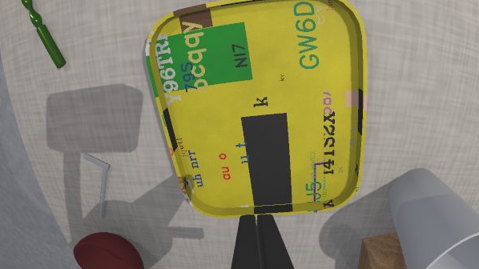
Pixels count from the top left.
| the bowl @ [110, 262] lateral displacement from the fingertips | left: 17.5 centimetres |
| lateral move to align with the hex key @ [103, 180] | left: 14.0 centimetres |
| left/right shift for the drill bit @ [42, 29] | left: 17.6 centimetres |
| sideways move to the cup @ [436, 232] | right: 12.7 centimetres |
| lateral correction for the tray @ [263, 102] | right |
